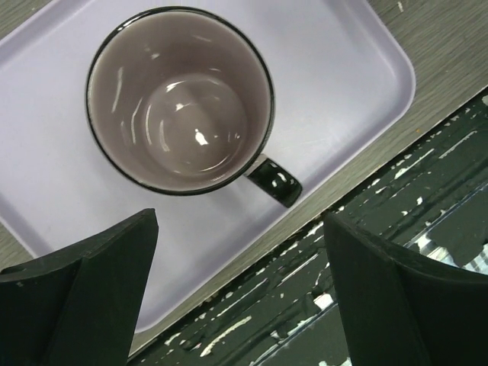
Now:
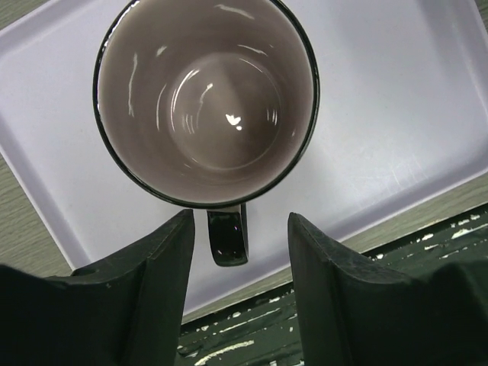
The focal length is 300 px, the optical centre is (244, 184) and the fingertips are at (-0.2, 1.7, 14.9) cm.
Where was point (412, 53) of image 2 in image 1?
[323, 35]
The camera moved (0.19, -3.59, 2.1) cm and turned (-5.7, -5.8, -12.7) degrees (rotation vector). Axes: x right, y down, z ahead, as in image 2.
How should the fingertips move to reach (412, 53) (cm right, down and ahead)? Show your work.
In image 1: (323, 35)
Lens distortion: small
With the camera's turn undone = (323, 35) rotated by (5.7, 5.8, 12.7) degrees = (400, 16)
Parallax in y = 16 − 53 = -37 px
Pixels from centre = 16 − 184 = -168 px
Depth = (focal length × move down − pixels from centre × move ahead) ÷ parallax = (300 × (-3.59) − (-168) × 2.1) ÷ (-37) = (-1077 − (-352.8)) ÷ (-37) = -724.2 ÷ (-37) = 19.6 cm
Right of the camera ≈ 11.2 cm
Down from the camera ≈ -8.7 cm
Offset = (right, down, depth) − fingertips = (11.2, -8.7, 19.6) − (-0.2, 1.7, 14.9) = (11.4, -10.4, 4.7) cm
Between the fingers? no
